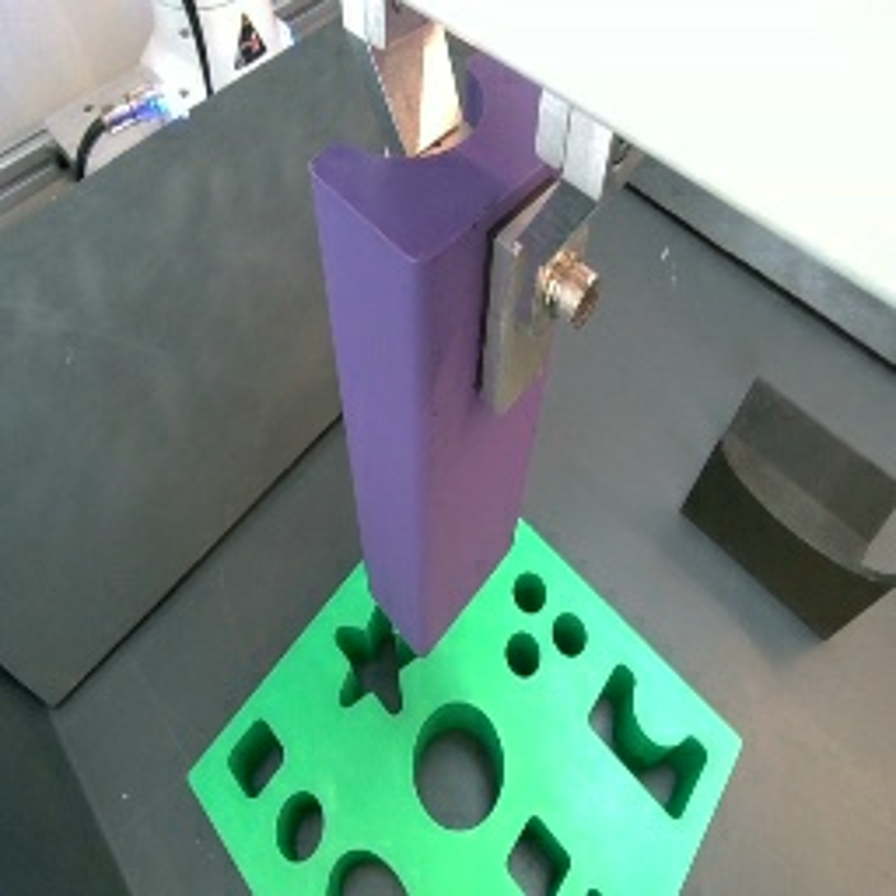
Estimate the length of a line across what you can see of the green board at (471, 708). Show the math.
Physical size: about 28.0 cm
Edge pixels: (243, 708), (712, 708)
Size in pixels = 712 - 243 = 469 px
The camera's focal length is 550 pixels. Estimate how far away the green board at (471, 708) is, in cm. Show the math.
Depth = focal length * physical size / size in pixels = 550 * 28.0 / 469 = 32.8 cm
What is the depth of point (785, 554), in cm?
38.0
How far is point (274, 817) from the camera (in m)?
0.302
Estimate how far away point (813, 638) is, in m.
0.393
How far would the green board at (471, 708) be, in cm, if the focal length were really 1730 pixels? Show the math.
Depth = focal length * physical size / size in pixels = 1730 * 28.0 / 469 = 103.3 cm
